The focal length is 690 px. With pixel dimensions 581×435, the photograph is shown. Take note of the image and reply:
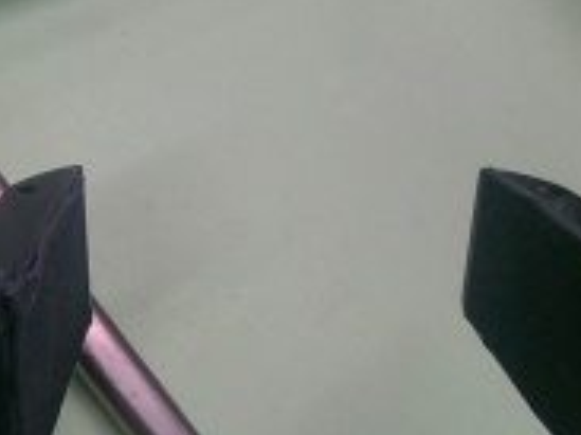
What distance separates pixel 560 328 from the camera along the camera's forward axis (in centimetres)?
8.8

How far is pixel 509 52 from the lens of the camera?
273 mm

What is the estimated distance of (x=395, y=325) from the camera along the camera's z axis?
0.183 meters

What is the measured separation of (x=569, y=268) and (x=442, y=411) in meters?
0.101

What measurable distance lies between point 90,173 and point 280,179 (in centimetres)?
5.2

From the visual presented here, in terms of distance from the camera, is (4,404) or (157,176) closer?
(4,404)

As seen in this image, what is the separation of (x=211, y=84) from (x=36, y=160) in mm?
57

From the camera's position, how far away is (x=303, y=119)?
0.655 feet

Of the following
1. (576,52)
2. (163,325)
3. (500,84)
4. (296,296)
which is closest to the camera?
(163,325)

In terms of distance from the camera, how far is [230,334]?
15.6cm

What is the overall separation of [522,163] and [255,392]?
0.137 metres

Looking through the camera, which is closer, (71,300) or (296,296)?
(71,300)

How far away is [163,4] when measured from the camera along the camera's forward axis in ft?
0.628

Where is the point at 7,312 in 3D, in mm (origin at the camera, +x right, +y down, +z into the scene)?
(-30, 10, 69)

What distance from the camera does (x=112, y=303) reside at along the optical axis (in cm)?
14.5

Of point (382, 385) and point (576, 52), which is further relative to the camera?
point (576, 52)

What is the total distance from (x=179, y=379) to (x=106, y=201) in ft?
0.142

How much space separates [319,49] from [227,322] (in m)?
0.100

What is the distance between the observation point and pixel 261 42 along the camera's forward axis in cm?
20.5

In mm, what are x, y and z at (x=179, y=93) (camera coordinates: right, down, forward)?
(-30, -33, 180)

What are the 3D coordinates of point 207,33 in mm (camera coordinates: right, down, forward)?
(-24, -53, 196)

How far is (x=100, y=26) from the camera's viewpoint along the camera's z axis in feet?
0.577

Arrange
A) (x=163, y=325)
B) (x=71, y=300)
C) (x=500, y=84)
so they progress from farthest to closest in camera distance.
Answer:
1. (x=500, y=84)
2. (x=163, y=325)
3. (x=71, y=300)
